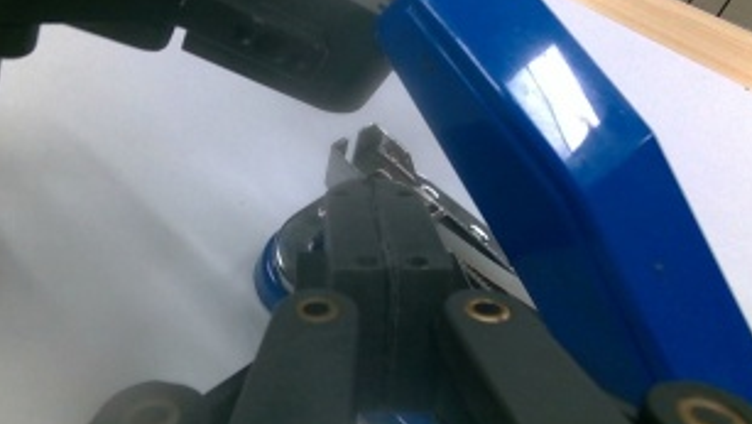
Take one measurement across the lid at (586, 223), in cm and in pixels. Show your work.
Real size ≈ 2.9 cm
Opposite edges: (515, 266), (673, 172)
Size in pixels = √((673 − 515)² + (266 − 172)²) = 184 px
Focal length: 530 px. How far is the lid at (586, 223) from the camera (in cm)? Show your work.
Depth = focal length × real size ÷ size in pixels = 530 × 2.9 ÷ 184 = 8.4 cm
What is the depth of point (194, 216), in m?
0.16
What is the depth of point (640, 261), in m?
0.08
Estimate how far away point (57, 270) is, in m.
0.14
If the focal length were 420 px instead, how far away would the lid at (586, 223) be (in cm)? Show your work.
Depth = focal length × real size ÷ size in pixels = 420 × 2.9 ÷ 184 = 6.6 cm
